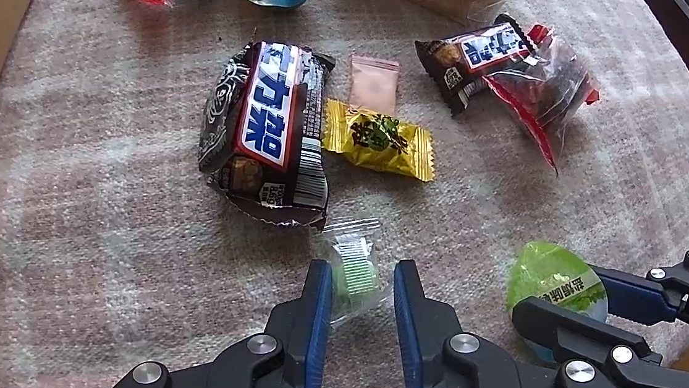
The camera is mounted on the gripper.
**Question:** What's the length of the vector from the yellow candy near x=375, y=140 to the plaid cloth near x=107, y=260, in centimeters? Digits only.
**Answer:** 10.8

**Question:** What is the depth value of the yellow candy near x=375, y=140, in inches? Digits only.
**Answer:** 5.6

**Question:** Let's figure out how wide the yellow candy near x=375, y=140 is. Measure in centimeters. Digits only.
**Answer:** 2.3

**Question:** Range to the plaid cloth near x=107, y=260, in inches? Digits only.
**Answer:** 4.3

